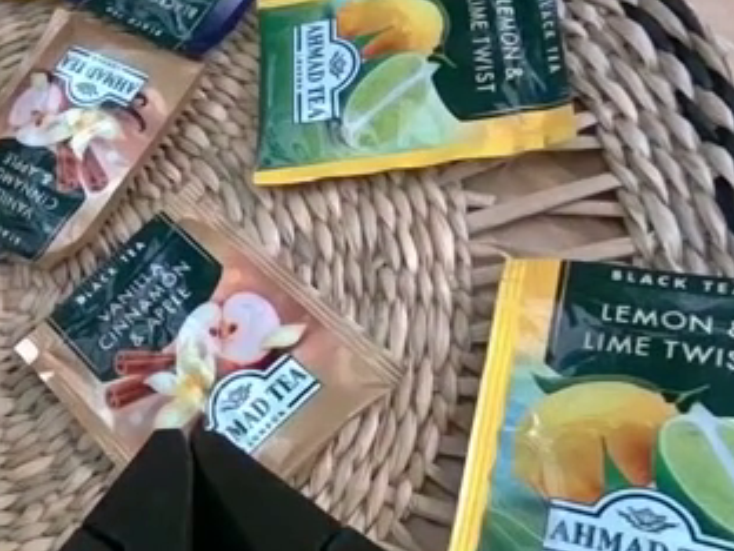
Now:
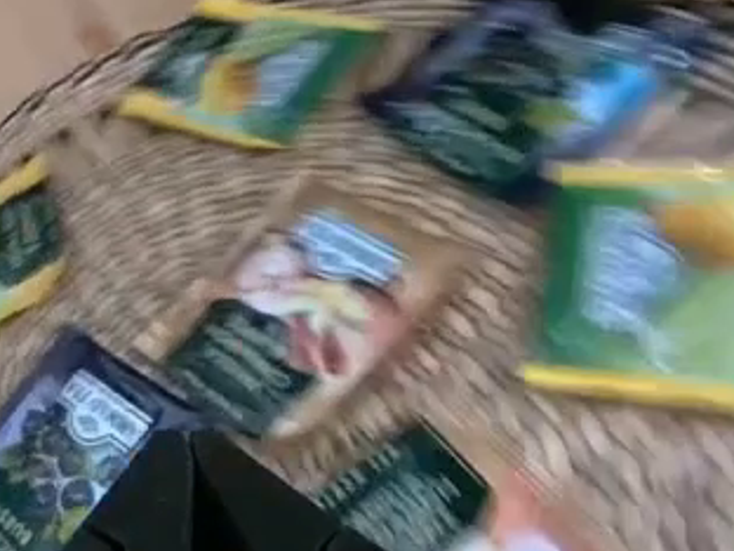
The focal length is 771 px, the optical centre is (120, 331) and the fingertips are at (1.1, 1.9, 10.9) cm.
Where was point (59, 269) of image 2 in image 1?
out of view
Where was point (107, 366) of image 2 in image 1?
out of view
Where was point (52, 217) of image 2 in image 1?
out of view
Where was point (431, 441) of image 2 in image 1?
[168, 229]
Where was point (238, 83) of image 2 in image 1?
out of view
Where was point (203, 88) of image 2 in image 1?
out of view
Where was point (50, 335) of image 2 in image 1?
out of view
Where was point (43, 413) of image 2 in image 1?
out of view
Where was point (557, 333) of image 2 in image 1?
[271, 131]
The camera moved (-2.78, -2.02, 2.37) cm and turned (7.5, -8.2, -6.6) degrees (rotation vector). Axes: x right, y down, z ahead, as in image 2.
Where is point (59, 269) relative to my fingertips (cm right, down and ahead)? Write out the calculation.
Match in image 1: out of view, so can't triangulate
Depth: about 25.3 cm
Right of the camera = (x - centre x) * depth / focal length = (59 - 120) * 25.3 / 771 = -2.0 cm
Down from the camera = (y - centre y) * depth / focal length = (269 - 331) * 25.3 / 771 = -2.0 cm
From the fingertips = (right, down, depth) - fingertips = (-2.0, -2.0, 25.3) - (1.1, 1.9, 10.9) = (-3.1, -3.9, 14.4) cm
Between the fingers? no
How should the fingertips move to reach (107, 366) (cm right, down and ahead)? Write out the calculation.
Match in image 1: out of view, so can't triangulate
Depth: about 22.2 cm
Right of the camera = (x - centre x) * depth / focal length = (107 - 120) * 22.2 / 771 = -0.4 cm
Down from the camera = (y - centre y) * depth / focal length = (366 - 331) * 22.2 / 771 = 1.0 cm
From the fingertips = (right, down, depth) - fingertips = (-0.4, 1.0, 22.2) - (1.1, 1.9, 10.9) = (-1.5, -0.9, 11.3) cm
Between the fingers? no
